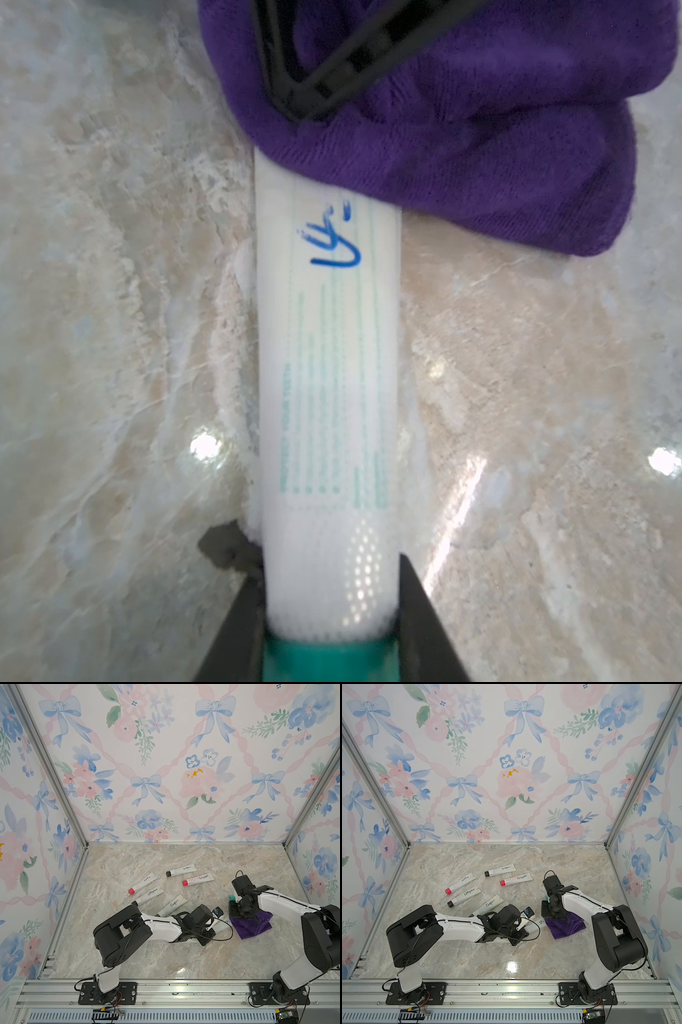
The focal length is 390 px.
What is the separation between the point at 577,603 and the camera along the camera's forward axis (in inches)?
4.35

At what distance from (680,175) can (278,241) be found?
0.164 meters

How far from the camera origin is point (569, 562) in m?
0.113

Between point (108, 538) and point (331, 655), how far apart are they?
59 millimetres

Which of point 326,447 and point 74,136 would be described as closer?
point 326,447

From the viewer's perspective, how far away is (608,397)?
0.421 feet

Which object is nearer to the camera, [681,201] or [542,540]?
[542,540]

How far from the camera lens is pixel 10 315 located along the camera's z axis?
101 mm

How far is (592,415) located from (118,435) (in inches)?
5.46

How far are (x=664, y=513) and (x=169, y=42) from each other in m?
0.211

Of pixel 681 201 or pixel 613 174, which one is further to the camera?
pixel 681 201

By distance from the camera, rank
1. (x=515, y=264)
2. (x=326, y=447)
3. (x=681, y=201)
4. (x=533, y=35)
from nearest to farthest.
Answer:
(x=326, y=447) < (x=533, y=35) < (x=515, y=264) < (x=681, y=201)

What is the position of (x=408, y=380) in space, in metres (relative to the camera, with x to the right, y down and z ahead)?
(0.020, 0.011, 0.117)

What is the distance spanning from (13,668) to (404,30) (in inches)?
5.97

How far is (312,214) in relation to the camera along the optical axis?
0.108 meters

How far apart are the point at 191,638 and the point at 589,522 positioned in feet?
0.368

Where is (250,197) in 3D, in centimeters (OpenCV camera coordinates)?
(-2.8, -4.1, 12.1)

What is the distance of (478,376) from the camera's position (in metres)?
0.121

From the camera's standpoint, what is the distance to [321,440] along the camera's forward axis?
0.086m

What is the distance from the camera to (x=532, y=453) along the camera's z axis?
4.67 inches

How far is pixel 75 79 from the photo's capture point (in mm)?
120

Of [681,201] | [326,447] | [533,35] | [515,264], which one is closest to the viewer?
[326,447]

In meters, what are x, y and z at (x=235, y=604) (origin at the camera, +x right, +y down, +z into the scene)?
(-0.021, 0.048, 0.076)
